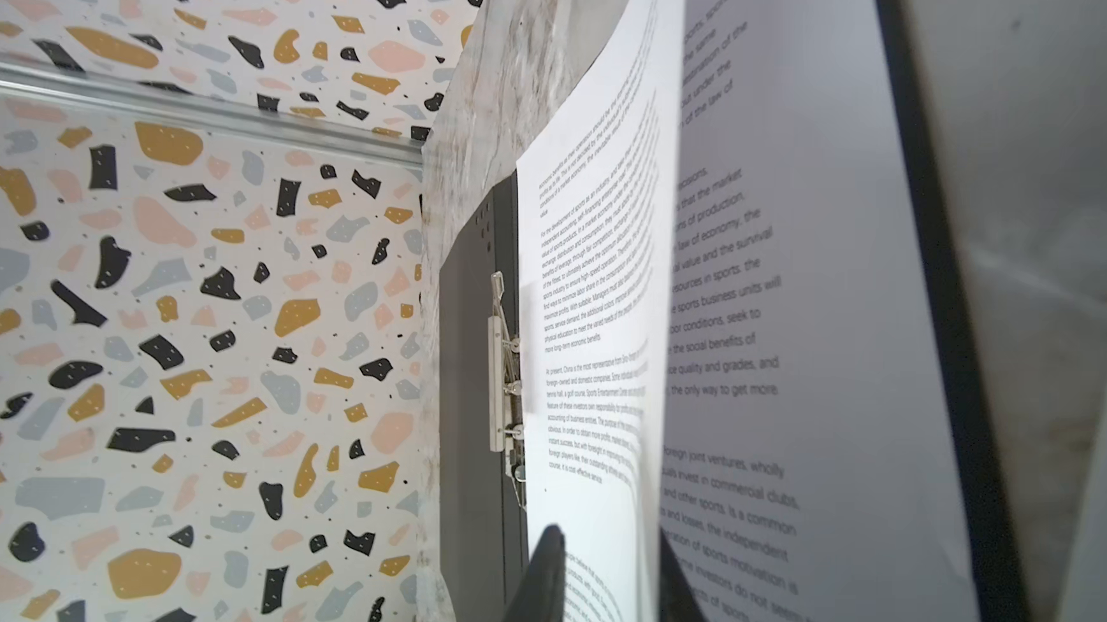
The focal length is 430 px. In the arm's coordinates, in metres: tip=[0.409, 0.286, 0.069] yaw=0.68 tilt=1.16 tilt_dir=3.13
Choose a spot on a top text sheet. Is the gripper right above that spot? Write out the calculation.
Top text sheet: at (594, 320)
Spot straight below the gripper: (744, 512)
Gap right in the picture ≈ -0.077 m
Gap up in the picture ≈ 0.057 m
Picture right, in the arm's axes = (cos(yaw), sin(yaw)) = (cos(0.68), sin(0.68)) = (0.778, 0.629)
Picture up, in the arm's axes = (-sin(yaw), cos(yaw)) = (-0.629, 0.778)
Move = gap right × picture right + gap up × picture up = -0.077 × (0.778, 0.629) + 0.057 × (-0.629, 0.778) = (-0.096, -0.004) m
Goal = tip + move = (0.409, 0.286) + (-0.096, -0.004) = (0.313, 0.282) m
Distance to move = √((-0.096)² + (-0.004)²) = 0.096 m
Lined up (within 0.02 m)? 0.096 ≥ 0.02, so no
